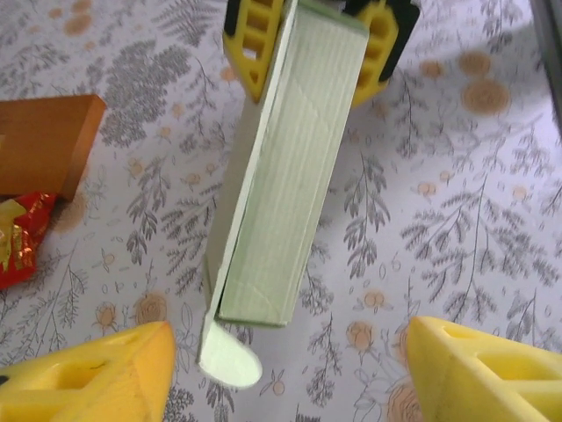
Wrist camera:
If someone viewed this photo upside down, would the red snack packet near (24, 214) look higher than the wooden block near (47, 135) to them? Yes
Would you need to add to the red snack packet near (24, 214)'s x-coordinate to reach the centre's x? Yes
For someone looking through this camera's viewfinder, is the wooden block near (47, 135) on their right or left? Left
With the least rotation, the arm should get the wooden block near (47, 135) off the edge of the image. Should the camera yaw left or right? Right
